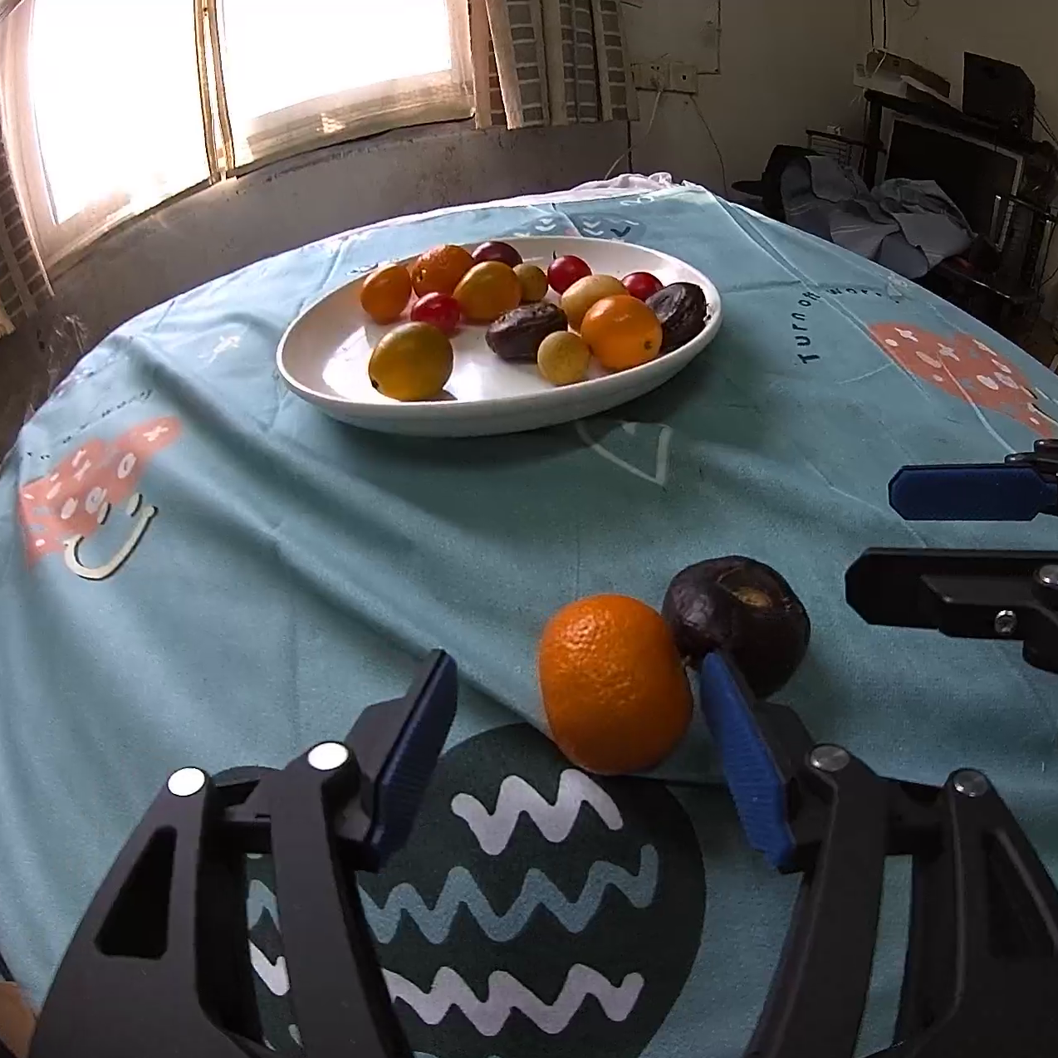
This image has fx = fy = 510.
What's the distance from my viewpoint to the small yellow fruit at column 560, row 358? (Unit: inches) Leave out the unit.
9.1
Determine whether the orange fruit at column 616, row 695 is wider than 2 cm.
yes
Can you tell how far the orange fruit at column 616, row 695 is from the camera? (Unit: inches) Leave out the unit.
4.2
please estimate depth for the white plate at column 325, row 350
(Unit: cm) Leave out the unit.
26.8
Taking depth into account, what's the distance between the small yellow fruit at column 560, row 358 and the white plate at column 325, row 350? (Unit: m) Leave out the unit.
0.151
